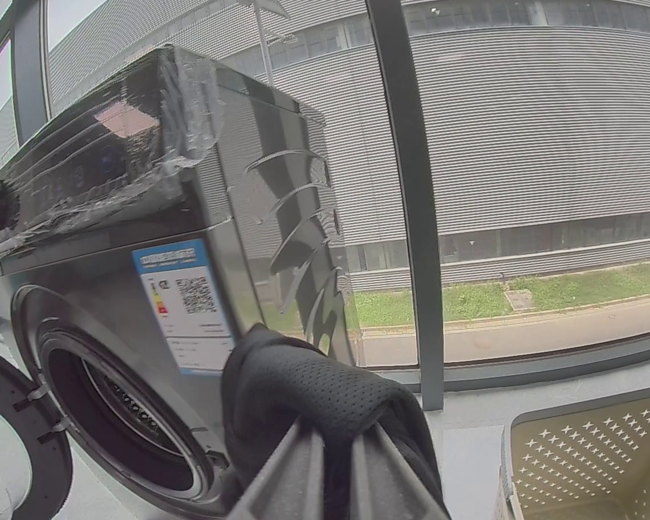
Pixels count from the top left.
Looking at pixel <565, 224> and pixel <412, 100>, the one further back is pixel <565, 224>.
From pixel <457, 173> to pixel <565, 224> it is 345 mm.
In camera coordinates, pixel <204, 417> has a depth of 249 mm.
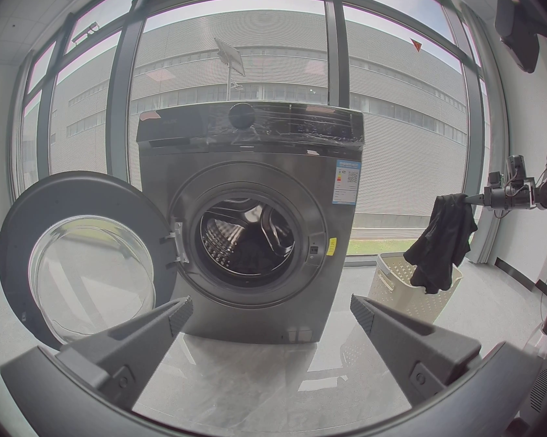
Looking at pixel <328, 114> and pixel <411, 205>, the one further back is pixel <411, 205>.
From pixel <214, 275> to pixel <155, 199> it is 288 mm.
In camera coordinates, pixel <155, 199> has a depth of 408 mm.
